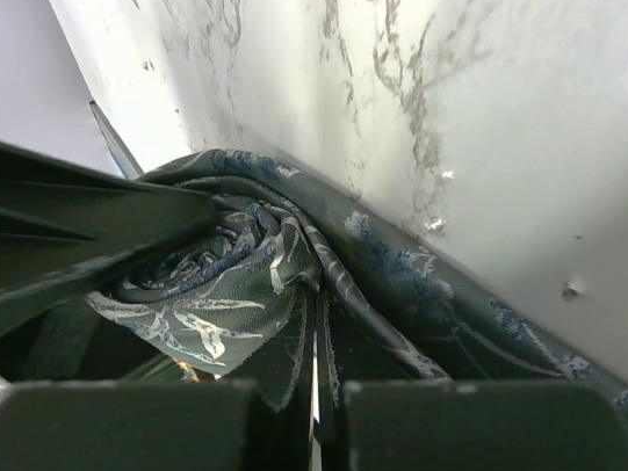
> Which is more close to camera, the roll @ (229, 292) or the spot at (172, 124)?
roll @ (229, 292)
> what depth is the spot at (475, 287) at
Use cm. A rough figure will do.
9
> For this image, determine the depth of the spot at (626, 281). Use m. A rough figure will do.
0.06
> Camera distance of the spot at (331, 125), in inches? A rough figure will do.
4
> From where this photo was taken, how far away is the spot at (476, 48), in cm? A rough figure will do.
6
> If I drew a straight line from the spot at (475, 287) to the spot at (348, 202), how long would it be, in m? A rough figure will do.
0.04
